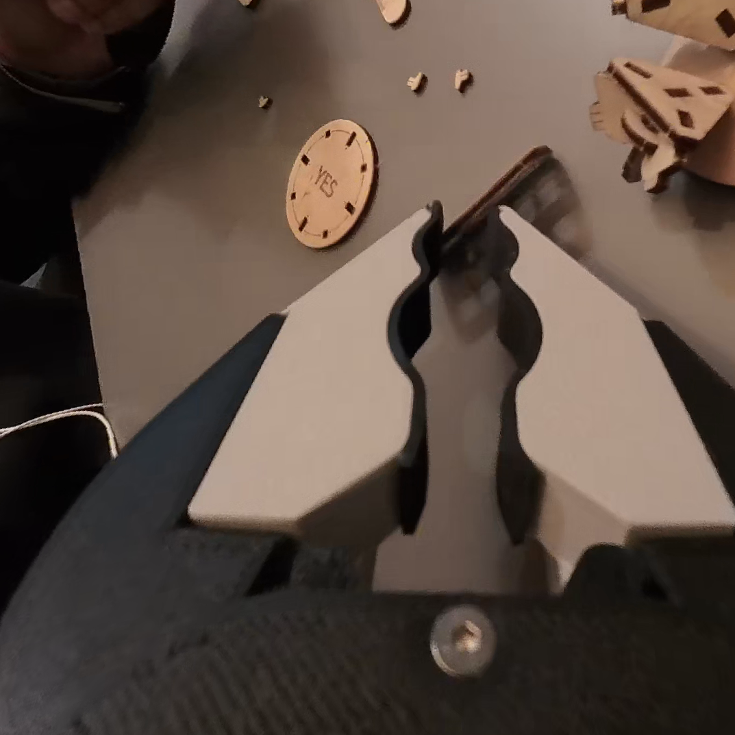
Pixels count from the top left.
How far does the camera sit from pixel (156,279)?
32.7 centimeters.

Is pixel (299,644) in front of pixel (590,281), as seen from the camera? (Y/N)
Y.

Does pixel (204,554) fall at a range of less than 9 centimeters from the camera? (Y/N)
Y.

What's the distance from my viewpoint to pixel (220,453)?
7.9 centimeters.

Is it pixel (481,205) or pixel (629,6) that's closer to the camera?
Pixel (629,6).

